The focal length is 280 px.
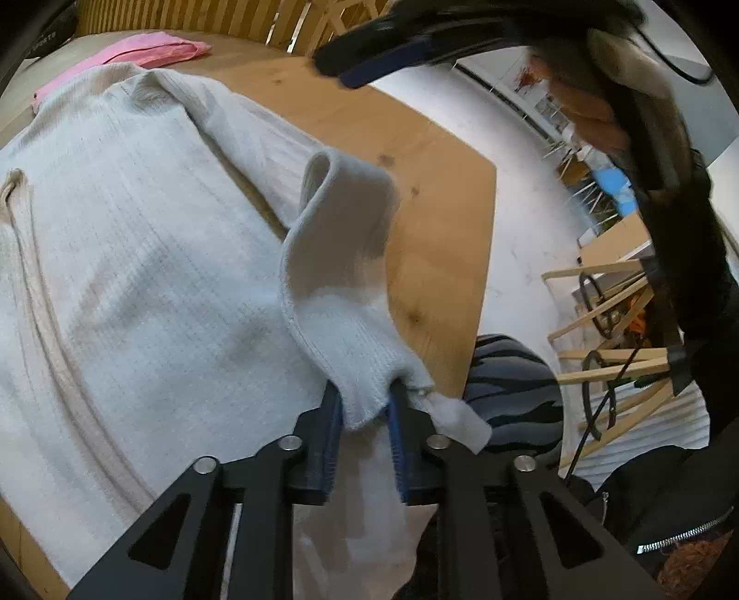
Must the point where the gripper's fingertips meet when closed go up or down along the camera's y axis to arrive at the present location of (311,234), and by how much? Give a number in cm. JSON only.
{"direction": "up", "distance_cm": 6.7}

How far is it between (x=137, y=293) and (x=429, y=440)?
142 millimetres

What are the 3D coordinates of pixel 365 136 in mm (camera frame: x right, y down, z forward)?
(-1, -159, 227)

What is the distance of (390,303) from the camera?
0.538ft

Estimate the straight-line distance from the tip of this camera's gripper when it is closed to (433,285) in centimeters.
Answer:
8.6

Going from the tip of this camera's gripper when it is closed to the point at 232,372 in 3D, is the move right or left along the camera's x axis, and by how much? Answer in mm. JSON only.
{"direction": "left", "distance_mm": 59}

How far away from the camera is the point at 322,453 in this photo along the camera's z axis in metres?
0.07

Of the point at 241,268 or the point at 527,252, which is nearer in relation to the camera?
the point at 241,268

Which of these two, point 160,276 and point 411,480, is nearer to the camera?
point 411,480

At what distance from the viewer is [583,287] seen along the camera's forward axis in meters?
0.97

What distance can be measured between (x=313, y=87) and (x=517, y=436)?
367mm

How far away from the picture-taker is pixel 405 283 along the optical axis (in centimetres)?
17.5

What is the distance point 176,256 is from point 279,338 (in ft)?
0.23

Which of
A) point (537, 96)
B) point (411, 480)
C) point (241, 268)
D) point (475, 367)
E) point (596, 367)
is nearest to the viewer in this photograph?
point (411, 480)

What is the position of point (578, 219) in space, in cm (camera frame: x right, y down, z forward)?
(180.7, -78.2, 186.5)

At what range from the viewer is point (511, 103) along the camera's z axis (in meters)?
2.40

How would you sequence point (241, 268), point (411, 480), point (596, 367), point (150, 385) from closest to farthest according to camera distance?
point (411, 480) < point (150, 385) < point (241, 268) < point (596, 367)

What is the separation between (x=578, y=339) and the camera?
43.58 inches

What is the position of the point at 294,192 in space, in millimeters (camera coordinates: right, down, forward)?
(-44, -71, 158)

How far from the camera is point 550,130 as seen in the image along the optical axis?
233.2cm

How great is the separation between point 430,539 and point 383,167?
0.26 meters

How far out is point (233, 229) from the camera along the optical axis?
13.9cm

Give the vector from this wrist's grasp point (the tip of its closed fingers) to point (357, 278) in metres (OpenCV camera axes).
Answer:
(-0.004, -0.051, 0.012)

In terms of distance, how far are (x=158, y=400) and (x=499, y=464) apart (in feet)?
0.43

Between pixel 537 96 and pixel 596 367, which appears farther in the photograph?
pixel 537 96

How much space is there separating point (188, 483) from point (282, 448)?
30 mm

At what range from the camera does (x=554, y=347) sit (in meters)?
0.98
